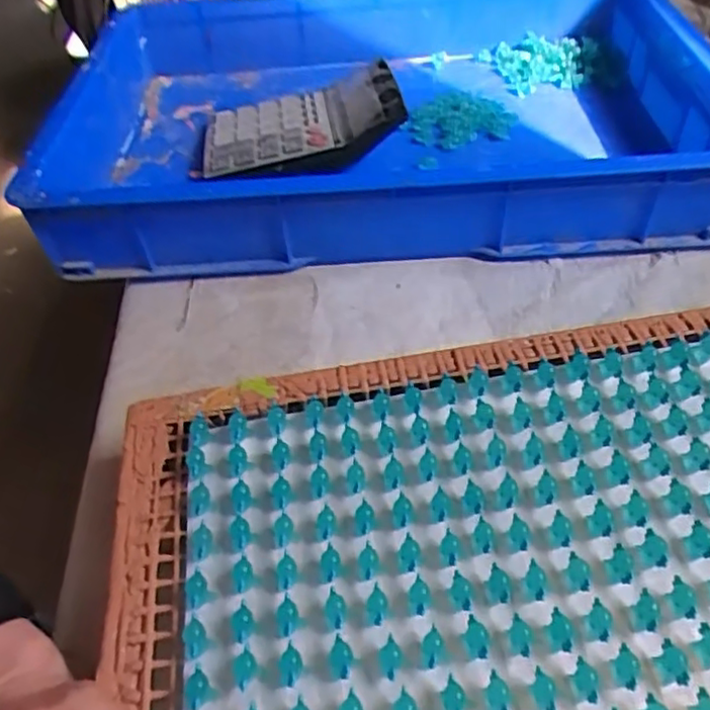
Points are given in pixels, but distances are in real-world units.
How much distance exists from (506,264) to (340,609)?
34.3cm

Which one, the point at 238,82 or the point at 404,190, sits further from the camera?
the point at 238,82

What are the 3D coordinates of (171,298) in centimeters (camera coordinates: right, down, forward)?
(-15.4, -4.7, 54.7)

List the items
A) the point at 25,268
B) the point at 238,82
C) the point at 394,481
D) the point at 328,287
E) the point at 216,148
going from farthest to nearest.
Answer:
the point at 25,268 > the point at 238,82 > the point at 216,148 > the point at 328,287 > the point at 394,481

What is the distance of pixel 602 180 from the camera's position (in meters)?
0.491

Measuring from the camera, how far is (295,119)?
0.651m

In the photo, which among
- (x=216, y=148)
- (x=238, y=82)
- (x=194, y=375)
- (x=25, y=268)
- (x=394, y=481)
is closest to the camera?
(x=394, y=481)

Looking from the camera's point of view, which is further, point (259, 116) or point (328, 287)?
point (259, 116)

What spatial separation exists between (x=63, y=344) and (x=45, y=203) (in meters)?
1.346

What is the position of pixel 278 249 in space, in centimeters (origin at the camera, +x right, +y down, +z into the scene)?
(-6.3, -8.8, 54.1)

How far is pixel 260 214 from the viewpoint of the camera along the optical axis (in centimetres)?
51.3

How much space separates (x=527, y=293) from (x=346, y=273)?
151 mm

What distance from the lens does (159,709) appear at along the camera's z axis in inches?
11.32

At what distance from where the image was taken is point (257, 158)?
62.0cm

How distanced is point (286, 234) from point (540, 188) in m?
0.202

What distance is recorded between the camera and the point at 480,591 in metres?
0.326

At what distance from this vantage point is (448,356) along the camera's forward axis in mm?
413

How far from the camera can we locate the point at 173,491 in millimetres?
364

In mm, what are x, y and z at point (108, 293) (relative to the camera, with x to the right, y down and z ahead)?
(-606, -150, 1601)

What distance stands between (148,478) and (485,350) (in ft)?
0.713

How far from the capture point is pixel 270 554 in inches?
13.41

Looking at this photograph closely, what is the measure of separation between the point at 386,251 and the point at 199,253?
15.6 centimetres

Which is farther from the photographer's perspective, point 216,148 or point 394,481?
point 216,148
